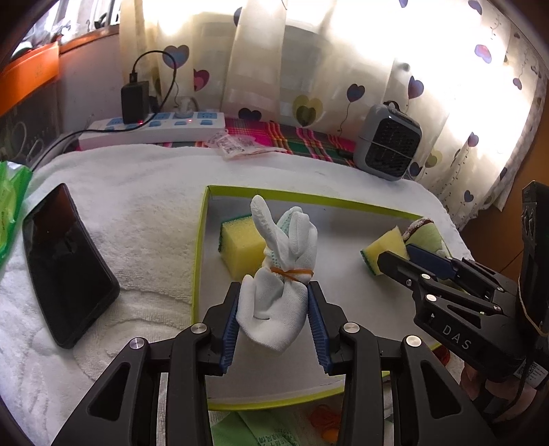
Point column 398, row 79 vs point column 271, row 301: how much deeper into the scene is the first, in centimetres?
Around 21.3cm.
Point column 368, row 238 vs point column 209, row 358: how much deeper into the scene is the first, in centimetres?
Around 14.8cm.
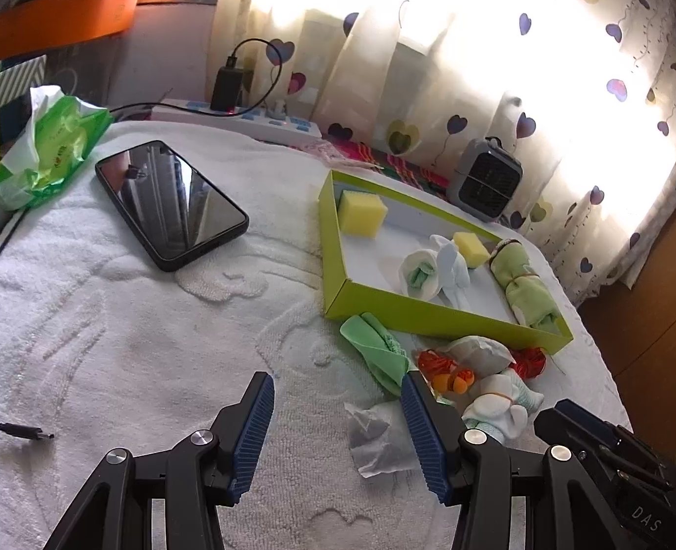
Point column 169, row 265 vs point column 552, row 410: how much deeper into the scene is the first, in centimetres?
Around 4.0cm.
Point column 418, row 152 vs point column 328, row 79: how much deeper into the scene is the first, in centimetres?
Around 12.4cm.
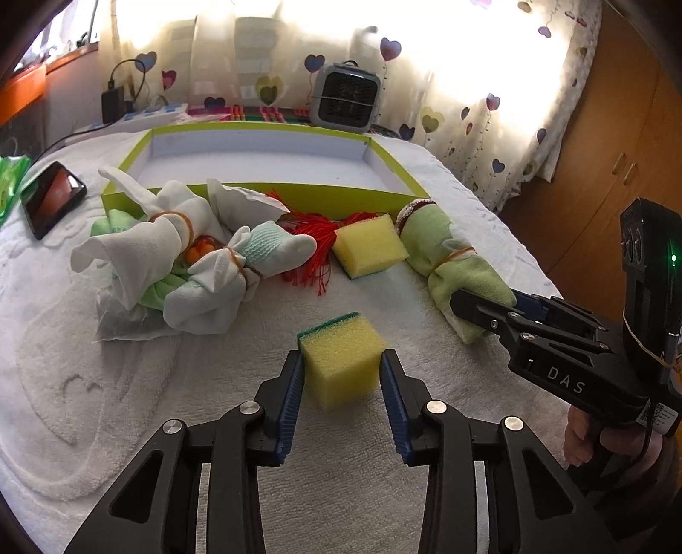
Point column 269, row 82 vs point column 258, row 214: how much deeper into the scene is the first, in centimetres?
Around 25.5cm.
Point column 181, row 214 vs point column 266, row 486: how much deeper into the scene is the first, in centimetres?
Around 2.6cm.
